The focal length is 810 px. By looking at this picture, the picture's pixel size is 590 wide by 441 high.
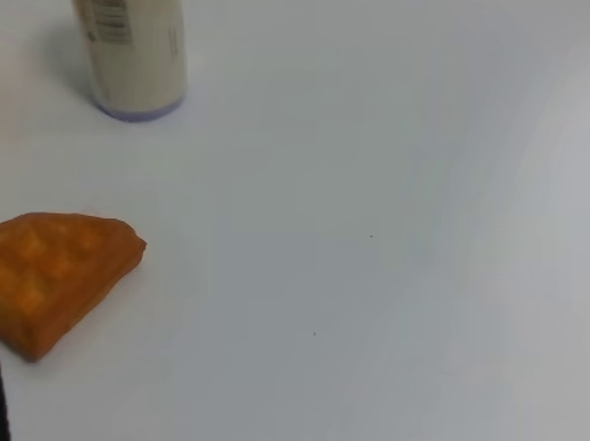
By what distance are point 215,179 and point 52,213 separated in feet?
0.324

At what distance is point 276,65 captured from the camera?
56.2 centimetres

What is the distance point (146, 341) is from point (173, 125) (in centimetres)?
16.0

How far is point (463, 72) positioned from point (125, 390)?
314mm

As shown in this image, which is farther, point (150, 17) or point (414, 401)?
point (150, 17)

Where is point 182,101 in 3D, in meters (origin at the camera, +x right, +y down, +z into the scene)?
(-0.075, -0.080, 0.538)

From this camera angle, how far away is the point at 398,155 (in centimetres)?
50.8

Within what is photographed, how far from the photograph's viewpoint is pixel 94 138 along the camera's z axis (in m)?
0.517

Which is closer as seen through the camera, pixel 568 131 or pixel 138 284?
pixel 138 284

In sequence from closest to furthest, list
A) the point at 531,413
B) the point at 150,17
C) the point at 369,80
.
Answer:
the point at 531,413
the point at 150,17
the point at 369,80

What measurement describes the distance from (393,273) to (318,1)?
9.96 inches

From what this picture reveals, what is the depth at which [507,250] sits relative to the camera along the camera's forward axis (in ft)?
1.516

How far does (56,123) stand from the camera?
1.722ft

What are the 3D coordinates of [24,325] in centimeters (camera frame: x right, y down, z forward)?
(-13.3, 5.1, 40.7)

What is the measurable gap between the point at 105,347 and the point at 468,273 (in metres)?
0.200

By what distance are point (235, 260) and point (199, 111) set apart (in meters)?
0.124

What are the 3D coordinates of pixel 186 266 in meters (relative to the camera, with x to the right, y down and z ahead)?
(-0.061, 0.026, 0.455)

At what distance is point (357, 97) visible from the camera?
0.542 meters

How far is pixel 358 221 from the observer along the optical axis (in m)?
0.475

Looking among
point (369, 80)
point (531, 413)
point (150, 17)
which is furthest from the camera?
point (369, 80)

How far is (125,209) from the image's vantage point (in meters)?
0.480

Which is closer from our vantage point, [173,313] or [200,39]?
[173,313]

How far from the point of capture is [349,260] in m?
0.458
